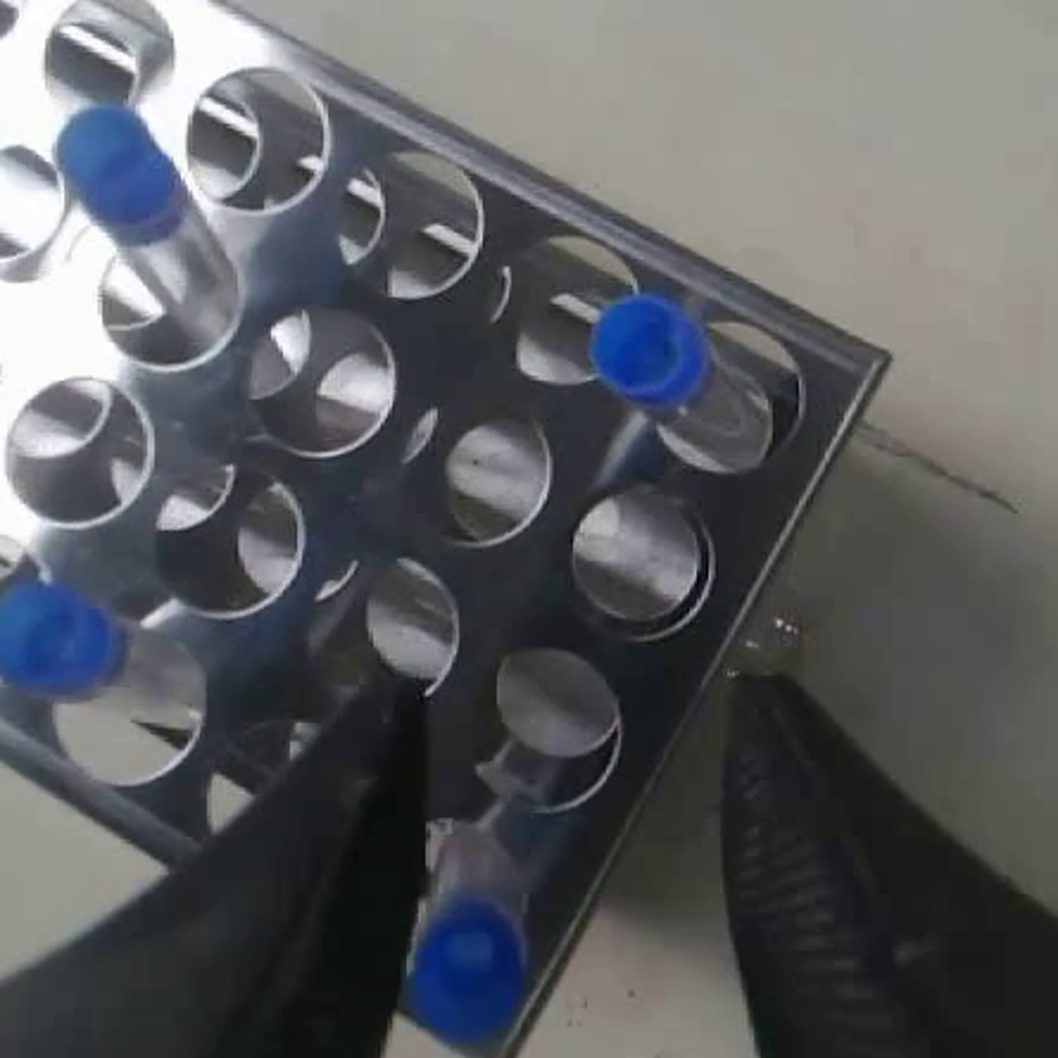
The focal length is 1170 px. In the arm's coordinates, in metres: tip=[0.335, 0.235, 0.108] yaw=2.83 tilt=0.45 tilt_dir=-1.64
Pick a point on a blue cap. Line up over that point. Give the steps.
Blue cap: at (647, 345)
Where the gripper would land: (605, 703)
Gap right in the image ≈ 0.007 m
Gap up in the image ≈ 0.044 m
Image right, in the arm's axes = (cos(yaw), sin(yaw)) = (cos(2.83), sin(2.83)) = (-0.952, 0.307)
Image up, in the arm's axes = (-sin(yaw), cos(yaw)) = (-0.307, -0.952)
Move = gap right × image right + gap up × image up = 0.007 × (-0.952, 0.307) + 0.044 × (-0.307, -0.952) = (-0.020, -0.040) m
Target = tip + move = (0.335, 0.235) + (-0.020, -0.040) = (0.315, 0.195) m
Length of the move = √((-0.020)² + (-0.040)²) = 0.045 m
Lined up before the move (within 0.02 m)? 0.045 ≥ 0.02, so no
